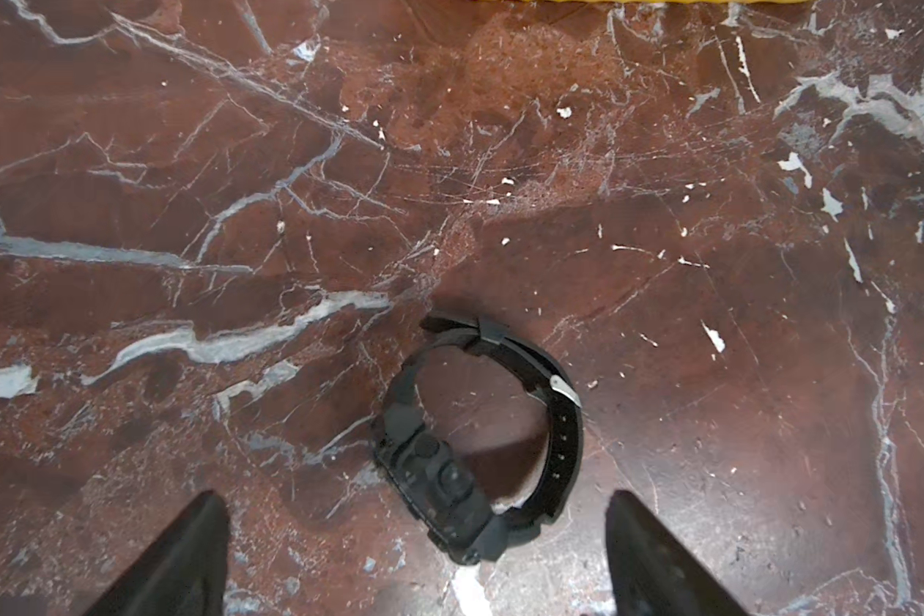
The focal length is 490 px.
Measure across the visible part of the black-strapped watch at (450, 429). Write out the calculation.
Actual size: about 7.4 cm
Edges: (385, 395), (570, 491)
Size in the image = sqrt((570 - 385)^2 + (491 - 395)^2) = 208 px
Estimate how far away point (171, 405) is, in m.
0.198
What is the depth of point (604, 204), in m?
0.221
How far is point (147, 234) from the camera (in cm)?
21.1
